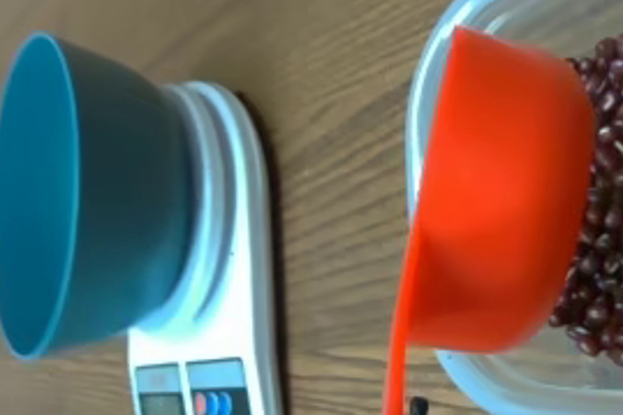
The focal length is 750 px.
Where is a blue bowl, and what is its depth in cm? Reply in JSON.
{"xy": [91, 205], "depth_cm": 32.7}
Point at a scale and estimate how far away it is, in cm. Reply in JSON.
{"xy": [200, 346], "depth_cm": 40.9}
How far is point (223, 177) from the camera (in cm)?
38.1
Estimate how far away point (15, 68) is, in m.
0.420
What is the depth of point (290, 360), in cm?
38.2
